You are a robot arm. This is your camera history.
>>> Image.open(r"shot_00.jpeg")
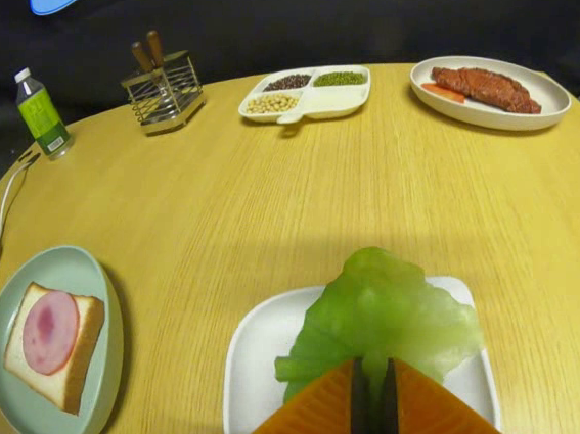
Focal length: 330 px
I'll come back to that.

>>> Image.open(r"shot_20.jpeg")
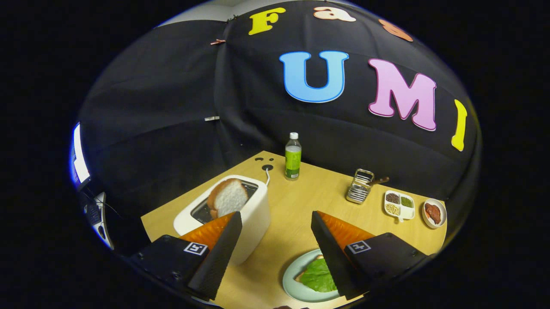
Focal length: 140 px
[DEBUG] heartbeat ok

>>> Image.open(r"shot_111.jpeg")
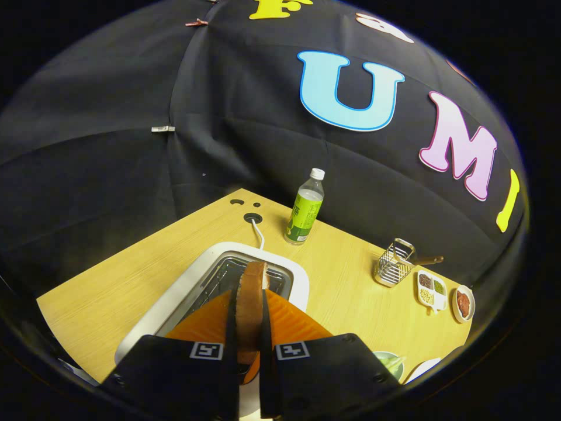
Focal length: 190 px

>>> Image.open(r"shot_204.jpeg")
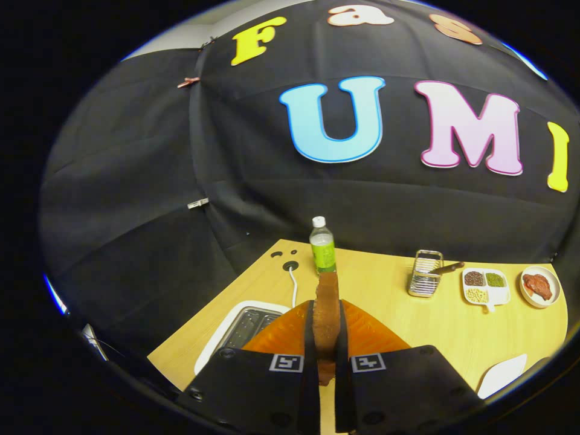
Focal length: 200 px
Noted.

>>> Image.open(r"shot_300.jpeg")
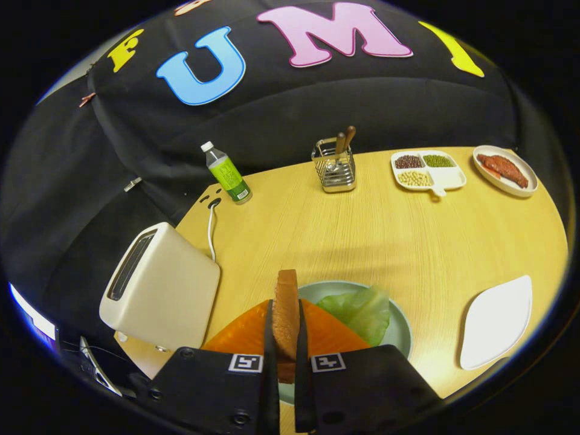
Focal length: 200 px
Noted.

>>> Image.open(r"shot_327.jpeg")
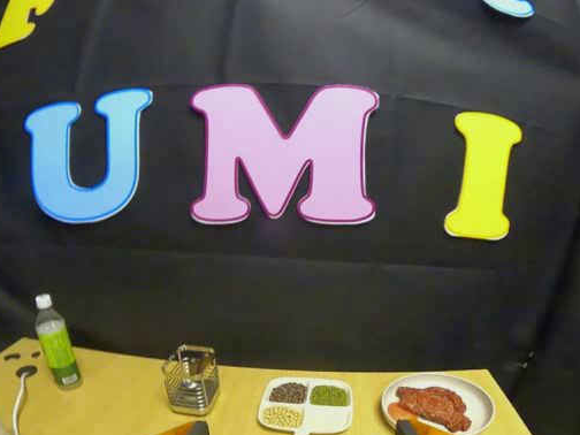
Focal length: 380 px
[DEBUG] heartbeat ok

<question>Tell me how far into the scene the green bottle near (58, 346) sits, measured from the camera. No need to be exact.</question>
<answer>56cm</answer>
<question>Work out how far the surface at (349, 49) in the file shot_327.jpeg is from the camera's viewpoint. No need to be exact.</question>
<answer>68cm</answer>
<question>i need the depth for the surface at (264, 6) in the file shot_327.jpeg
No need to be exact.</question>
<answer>67cm</answer>
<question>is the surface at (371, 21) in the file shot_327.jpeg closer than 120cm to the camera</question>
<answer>yes</answer>
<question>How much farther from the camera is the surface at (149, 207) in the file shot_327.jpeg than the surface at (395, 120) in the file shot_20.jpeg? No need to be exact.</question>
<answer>32cm</answer>
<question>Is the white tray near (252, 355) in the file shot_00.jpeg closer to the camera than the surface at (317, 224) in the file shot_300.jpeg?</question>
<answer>yes</answer>
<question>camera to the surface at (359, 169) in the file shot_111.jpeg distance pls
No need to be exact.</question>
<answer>53cm</answer>
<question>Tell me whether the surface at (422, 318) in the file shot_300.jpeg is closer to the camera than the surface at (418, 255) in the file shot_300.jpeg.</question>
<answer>yes</answer>
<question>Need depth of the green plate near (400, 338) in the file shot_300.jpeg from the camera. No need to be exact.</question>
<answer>15cm</answer>
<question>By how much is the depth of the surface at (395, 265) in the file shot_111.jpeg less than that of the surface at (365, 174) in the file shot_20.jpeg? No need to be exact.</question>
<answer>8cm</answer>
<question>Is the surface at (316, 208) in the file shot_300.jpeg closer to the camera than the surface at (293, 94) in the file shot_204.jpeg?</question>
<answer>yes</answer>
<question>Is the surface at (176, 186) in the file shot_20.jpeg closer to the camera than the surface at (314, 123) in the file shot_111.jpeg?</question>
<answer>no</answer>
